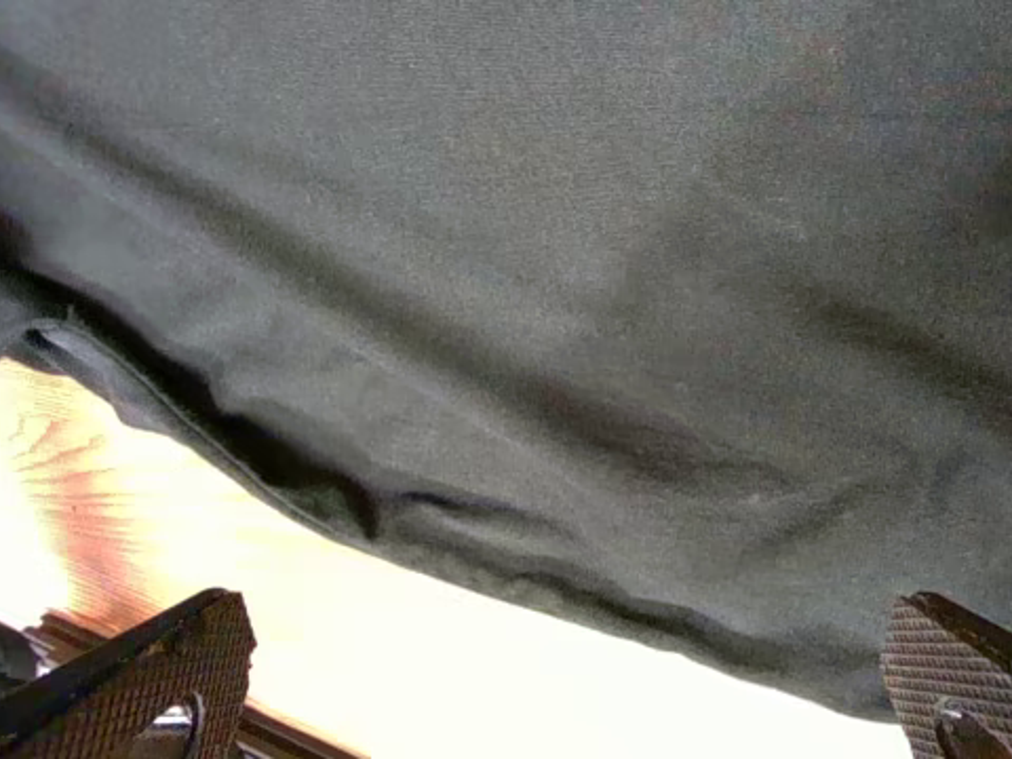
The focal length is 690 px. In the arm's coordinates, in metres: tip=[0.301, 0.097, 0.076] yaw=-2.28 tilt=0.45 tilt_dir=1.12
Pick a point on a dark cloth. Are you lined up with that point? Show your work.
Dark cloth: pixel (692, 313)
Where the gripper would land: (726, 353)
Offset right in the image ≈ -0.010 m
Offset up in the image ≈ 0.009 m
Image right, in the arm's axes = (cos(yaw), sin(yaw)) = (cos(-2.28), sin(-2.28)) = (-0.651, -0.759)
Image up, in the arm's axes = (-sin(yaw), cos(yaw)) = (0.759, -0.651)
Move = offset right × image right + offset up × image up = -0.010 × (-0.651, -0.759) + 0.009 × (0.759, -0.651) = (0.013, 0.002) m
Target = tip + move = (0.301, 0.097) + (0.013, 0.002) = (0.314, 0.099) m
Distance to move = √(0.013² + 0.002²) = 0.013 m
Lined up (within 0.02 m)? 0.013 < 0.02, so yes
